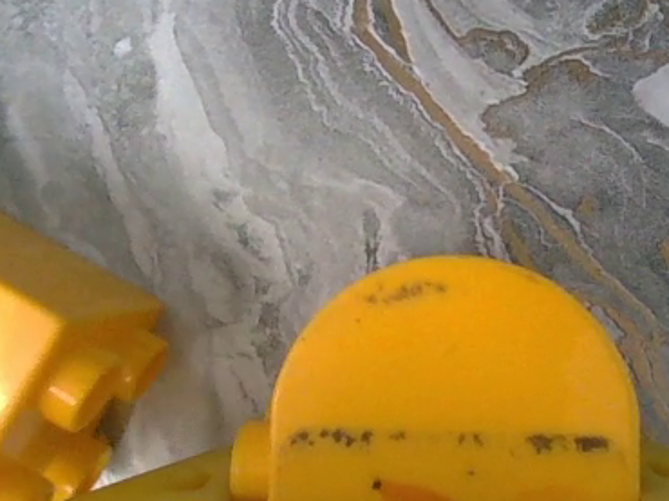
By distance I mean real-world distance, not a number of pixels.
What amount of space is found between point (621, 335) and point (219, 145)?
0.218ft

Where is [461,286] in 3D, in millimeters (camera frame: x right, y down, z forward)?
(13, 4, 72)

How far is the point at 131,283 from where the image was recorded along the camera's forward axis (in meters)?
0.109

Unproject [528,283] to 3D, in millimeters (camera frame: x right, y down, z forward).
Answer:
(20, 3, 72)

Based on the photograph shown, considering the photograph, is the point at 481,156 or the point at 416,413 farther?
the point at 481,156

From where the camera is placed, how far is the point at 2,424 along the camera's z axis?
0.253ft

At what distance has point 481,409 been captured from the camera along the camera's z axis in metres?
0.071

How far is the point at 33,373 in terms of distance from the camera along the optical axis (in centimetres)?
7.7

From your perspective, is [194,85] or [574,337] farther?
[194,85]

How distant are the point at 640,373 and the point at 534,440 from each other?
4.1 cm

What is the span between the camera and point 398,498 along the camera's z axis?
0.234 ft

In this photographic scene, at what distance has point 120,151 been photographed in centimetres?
10.9

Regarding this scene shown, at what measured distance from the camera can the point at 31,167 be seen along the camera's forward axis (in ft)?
0.362

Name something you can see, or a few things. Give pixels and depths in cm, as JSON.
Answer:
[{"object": "orange-yellow lego", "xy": [454, 462], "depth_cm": 7.1}]

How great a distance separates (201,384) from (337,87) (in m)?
0.048

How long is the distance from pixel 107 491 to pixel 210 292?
33 millimetres

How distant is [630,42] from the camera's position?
10.2 cm
